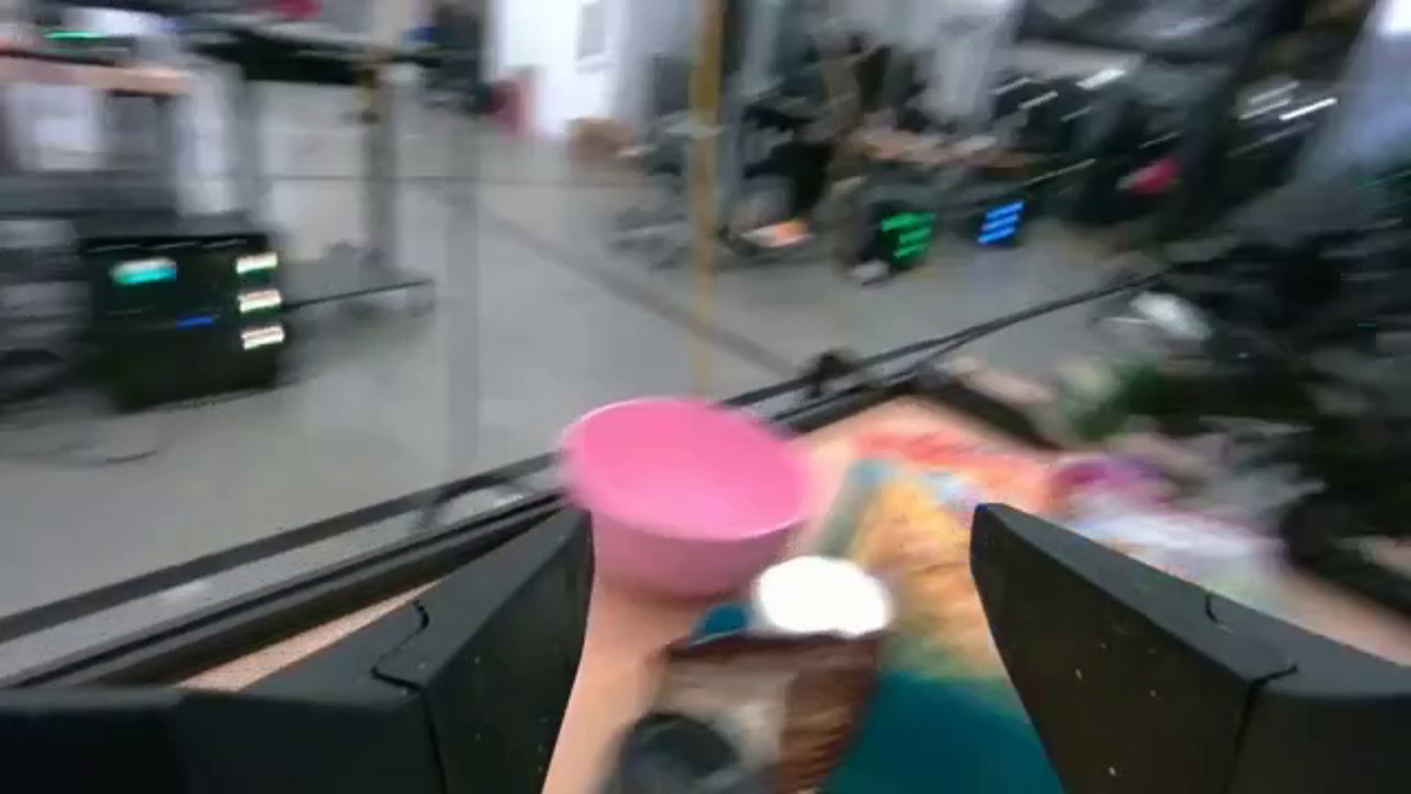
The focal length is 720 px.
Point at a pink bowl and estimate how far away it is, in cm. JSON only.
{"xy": [686, 490], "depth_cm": 48.0}
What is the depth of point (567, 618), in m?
0.092
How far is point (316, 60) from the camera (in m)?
2.382
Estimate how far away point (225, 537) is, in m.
1.647
